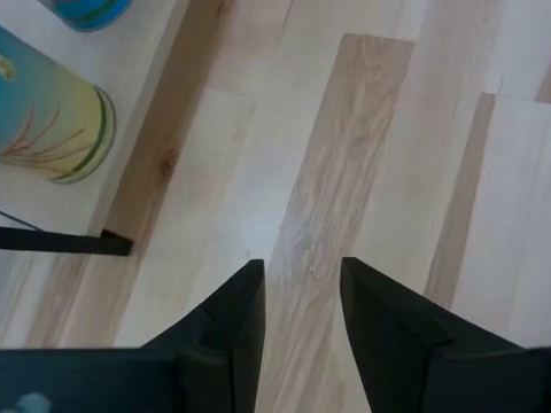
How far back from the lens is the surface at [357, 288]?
0.089 meters

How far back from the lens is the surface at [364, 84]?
0.239 meters

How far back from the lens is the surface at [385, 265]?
0.215 meters

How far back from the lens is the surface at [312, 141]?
0.241 meters

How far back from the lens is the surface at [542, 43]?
0.216 meters

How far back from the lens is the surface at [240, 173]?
0.249 meters

